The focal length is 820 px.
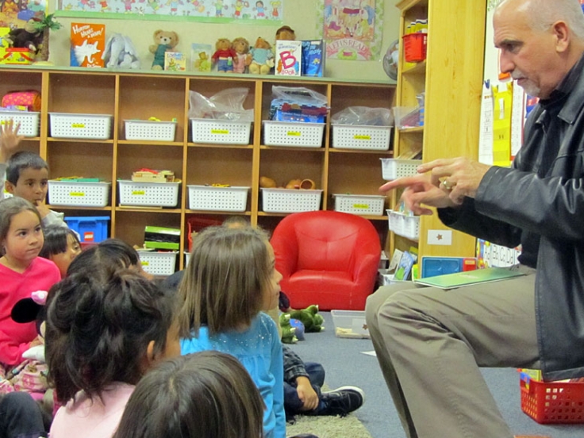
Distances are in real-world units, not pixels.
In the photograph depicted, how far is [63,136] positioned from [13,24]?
105 cm

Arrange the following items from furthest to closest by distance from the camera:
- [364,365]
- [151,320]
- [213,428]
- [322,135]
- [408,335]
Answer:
[322,135] > [364,365] > [408,335] > [151,320] > [213,428]

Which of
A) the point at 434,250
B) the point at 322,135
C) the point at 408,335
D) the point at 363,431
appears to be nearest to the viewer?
the point at 408,335

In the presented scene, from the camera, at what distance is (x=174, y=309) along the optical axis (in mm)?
1695

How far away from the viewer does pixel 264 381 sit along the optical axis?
1928 mm

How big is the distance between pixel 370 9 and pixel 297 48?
0.77m

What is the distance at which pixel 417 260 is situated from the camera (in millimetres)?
4824

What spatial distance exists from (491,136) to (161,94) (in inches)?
111

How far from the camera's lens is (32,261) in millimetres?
2872

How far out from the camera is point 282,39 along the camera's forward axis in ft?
20.0

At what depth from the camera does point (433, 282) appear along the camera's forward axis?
1.95 meters

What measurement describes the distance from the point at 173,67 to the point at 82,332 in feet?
15.8

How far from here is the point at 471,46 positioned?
4.72 m

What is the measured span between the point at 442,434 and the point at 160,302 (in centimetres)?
67

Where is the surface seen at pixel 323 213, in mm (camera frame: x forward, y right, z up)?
(5700, 217, 35)

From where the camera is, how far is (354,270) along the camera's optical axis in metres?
5.40

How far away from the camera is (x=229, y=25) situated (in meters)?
6.34

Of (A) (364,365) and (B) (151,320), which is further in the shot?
(A) (364,365)

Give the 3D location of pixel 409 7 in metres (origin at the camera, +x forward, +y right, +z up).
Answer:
(5.33, 0.76, 1.36)

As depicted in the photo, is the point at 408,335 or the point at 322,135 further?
the point at 322,135

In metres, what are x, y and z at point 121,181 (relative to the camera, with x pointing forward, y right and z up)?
(5.87, -1.21, 0.27)

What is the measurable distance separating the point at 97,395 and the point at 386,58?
4980mm
